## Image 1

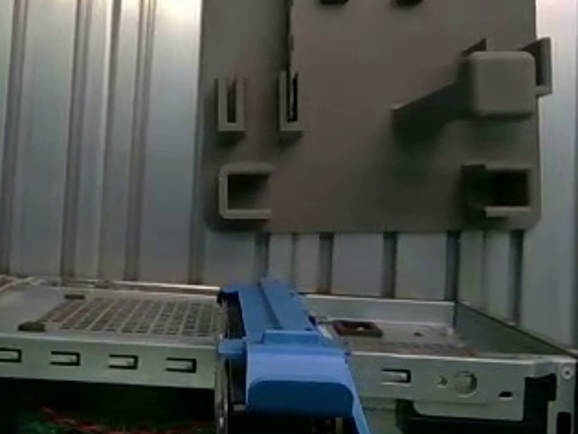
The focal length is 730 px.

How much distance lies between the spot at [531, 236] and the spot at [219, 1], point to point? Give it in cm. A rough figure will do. They're about 24 centimeters apart.
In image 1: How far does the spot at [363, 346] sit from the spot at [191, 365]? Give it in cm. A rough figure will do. Looks like 8 centimeters.
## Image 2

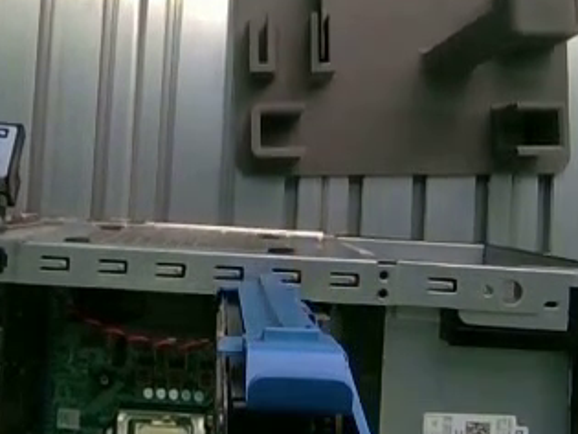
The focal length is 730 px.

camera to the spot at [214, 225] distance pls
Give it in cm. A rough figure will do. It's about 45 centimeters away.
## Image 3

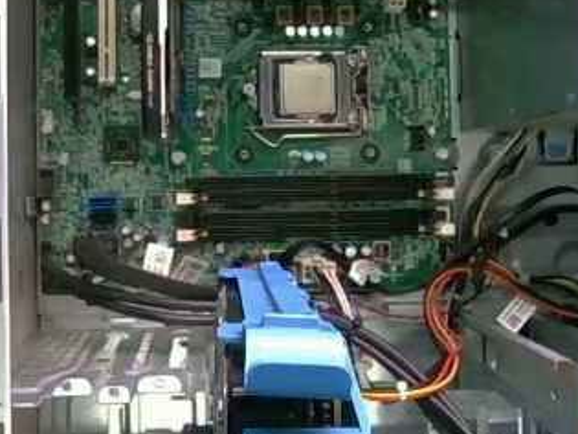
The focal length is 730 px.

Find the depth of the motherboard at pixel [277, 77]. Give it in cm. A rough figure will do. 42 centimeters or so.
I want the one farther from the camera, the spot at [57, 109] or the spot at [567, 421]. It's the spot at [57, 109].
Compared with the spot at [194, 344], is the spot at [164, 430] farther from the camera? Yes.
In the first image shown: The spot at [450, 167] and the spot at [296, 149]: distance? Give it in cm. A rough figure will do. About 10 centimeters.
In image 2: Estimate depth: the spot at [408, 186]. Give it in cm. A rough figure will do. Somewhere near 45 centimeters.
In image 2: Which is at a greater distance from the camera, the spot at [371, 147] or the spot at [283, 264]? The more distant is the spot at [371, 147].
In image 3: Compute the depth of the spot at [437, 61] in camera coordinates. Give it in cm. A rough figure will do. Looks like 44 centimeters.
